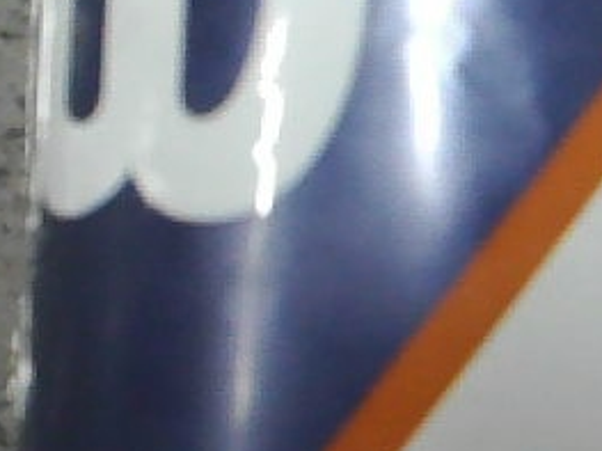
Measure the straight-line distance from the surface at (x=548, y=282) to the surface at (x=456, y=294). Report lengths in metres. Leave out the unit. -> 0.006
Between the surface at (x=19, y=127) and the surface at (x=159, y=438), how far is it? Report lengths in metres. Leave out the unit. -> 0.068
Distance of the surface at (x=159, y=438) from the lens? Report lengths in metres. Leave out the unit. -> 0.078
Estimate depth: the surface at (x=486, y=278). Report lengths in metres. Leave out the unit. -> 0.076
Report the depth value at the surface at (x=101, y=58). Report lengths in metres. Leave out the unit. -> 0.083
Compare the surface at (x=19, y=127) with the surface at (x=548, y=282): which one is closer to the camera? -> surface at (x=548, y=282)
